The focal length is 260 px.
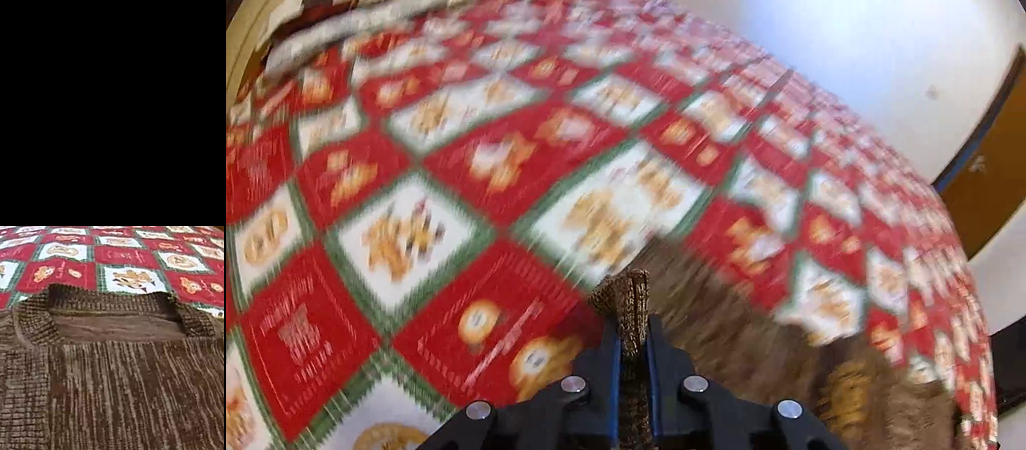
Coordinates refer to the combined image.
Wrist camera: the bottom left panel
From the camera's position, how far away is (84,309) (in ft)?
0.805

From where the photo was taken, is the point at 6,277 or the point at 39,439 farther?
the point at 6,277

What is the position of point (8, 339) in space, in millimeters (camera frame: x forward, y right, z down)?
(196, -81, 0)

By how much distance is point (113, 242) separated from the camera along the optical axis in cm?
48.4

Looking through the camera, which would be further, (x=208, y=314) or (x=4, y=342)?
(x=208, y=314)

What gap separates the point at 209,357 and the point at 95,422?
10.9cm

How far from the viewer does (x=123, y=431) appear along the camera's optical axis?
0.442 ft

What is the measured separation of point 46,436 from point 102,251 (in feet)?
1.183

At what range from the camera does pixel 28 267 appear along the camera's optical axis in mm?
355

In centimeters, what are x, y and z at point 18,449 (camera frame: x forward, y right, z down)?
(11.8, -4.6, 5.7)

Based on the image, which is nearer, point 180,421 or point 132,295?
point 180,421

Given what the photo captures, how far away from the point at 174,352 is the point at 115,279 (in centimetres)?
16.8

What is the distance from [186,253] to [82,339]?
0.357 m

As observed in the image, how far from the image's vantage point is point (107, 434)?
0.431ft

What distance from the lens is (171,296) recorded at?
9.90 inches

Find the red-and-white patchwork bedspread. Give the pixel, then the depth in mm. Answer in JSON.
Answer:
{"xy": [134, 250], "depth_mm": 454}

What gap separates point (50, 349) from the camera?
18.6 cm

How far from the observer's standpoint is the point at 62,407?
0.471ft
